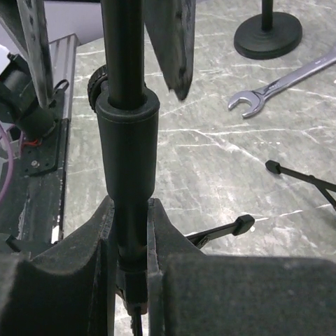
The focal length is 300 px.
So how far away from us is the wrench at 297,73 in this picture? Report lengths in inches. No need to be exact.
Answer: 19 inches
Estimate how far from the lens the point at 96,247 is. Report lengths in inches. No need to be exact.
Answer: 3 inches
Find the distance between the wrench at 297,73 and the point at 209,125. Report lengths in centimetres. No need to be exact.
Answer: 16 centimetres
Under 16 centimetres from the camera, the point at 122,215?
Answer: Yes
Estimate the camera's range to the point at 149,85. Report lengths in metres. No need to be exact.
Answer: 0.55 metres
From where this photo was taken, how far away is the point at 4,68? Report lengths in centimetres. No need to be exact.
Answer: 43 centimetres
